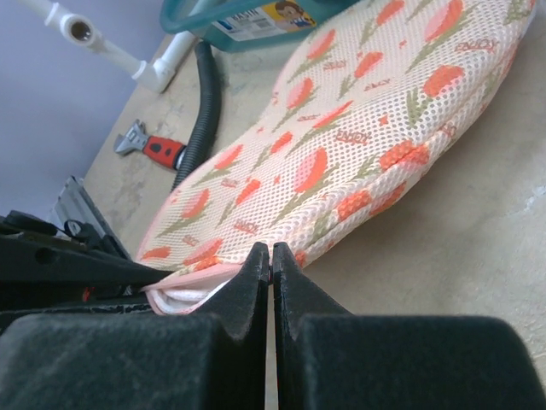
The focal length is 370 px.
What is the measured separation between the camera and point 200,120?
1.431 feet

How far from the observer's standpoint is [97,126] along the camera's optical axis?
2.342ft

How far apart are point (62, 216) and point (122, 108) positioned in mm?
233

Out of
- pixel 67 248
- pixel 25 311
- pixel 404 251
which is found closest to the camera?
pixel 25 311

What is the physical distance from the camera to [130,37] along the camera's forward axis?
2.278ft

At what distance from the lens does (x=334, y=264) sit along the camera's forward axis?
274 mm

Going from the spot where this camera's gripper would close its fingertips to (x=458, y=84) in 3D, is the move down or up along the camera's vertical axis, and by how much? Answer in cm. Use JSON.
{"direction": "up", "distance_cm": 8.0}

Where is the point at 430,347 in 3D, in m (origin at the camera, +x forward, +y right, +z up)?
(0.032, 0.014, -0.013)

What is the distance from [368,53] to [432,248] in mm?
142

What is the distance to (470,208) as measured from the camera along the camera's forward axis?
22.5 centimetres

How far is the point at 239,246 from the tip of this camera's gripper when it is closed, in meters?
0.076

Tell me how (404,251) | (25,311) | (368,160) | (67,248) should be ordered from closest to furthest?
(25,311) < (368,160) < (67,248) < (404,251)

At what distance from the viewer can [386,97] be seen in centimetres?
20.8

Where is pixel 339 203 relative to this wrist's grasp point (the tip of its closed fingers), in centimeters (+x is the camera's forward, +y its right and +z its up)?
(3.2, 3.3, 1.8)

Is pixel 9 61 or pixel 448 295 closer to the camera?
pixel 448 295

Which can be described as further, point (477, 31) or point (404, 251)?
point (404, 251)

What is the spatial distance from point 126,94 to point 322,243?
66.6 centimetres

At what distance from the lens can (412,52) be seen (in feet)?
0.740

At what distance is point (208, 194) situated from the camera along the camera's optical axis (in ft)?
0.944

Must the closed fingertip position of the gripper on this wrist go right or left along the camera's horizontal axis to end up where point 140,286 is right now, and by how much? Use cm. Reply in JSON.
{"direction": "left", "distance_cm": 6.9}

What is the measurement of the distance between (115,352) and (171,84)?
0.607m

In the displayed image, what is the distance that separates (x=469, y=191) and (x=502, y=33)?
0.294ft

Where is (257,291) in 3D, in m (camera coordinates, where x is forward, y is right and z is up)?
(0.093, -0.004, -0.022)

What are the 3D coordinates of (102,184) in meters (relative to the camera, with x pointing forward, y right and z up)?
(0.625, -0.287, 0.035)

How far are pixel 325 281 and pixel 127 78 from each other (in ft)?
2.030

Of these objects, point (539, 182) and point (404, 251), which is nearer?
point (539, 182)

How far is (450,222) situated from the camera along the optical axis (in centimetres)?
23.0
